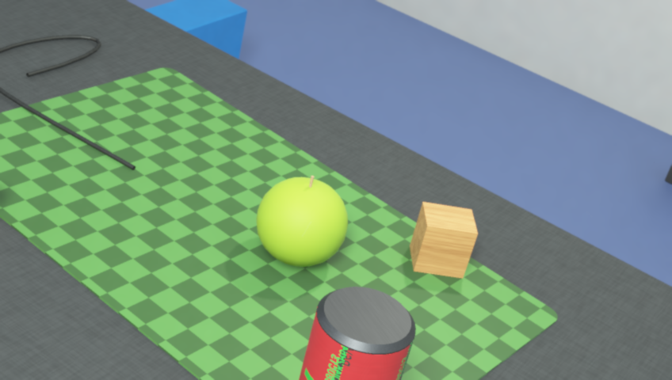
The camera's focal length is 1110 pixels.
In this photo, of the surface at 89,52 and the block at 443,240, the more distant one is the surface at 89,52.
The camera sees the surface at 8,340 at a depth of 0.81 m.
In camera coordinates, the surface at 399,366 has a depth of 0.71 m.
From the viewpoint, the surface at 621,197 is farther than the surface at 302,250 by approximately 1.94 m.
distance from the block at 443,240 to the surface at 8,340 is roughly 0.38 m
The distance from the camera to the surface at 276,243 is 0.92 m.
